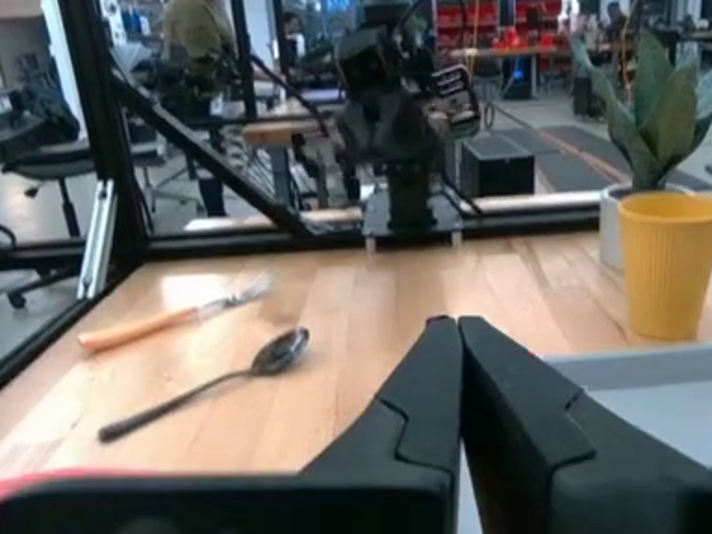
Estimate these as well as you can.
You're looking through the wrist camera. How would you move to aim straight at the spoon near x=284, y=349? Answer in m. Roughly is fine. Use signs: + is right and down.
(-0.12, +0.21)
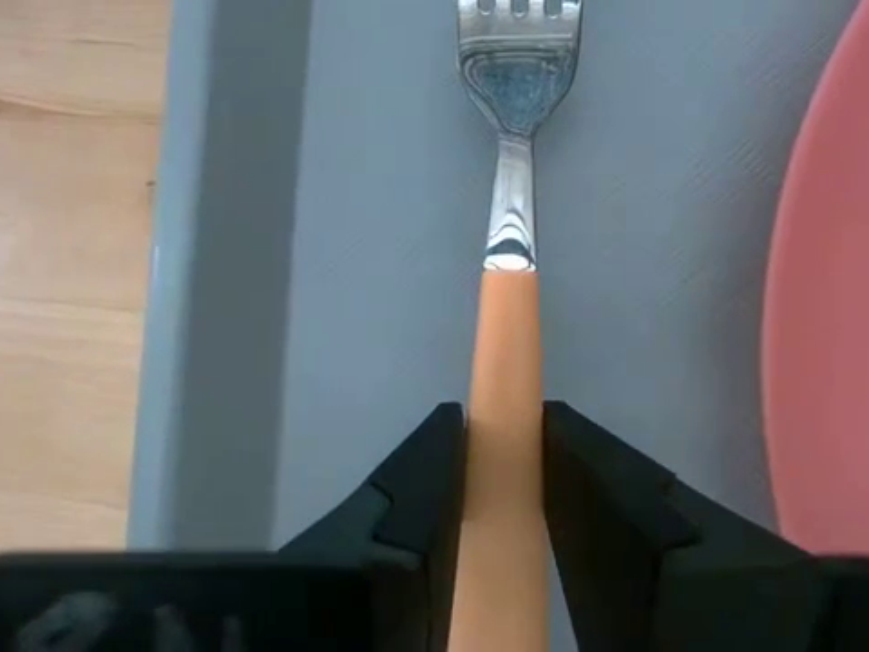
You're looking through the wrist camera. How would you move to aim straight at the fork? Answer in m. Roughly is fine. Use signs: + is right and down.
(+0.00, -0.07)
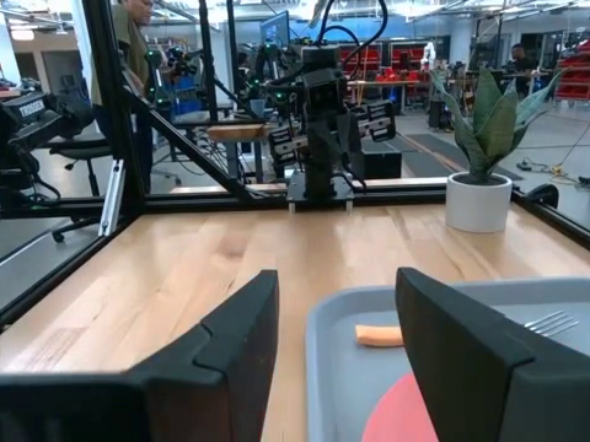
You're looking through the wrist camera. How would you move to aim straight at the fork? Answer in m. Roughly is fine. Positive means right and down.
(+0.25, +0.19)
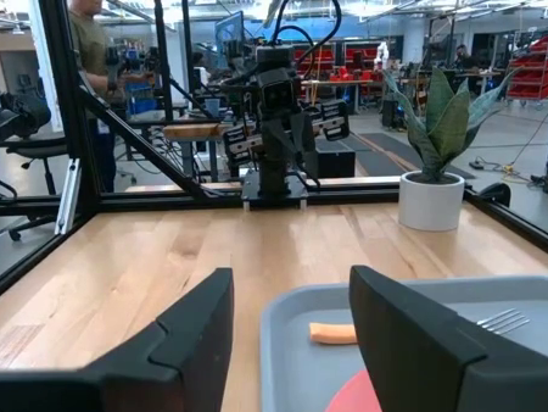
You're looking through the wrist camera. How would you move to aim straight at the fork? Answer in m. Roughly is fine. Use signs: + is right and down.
(+0.25, +0.19)
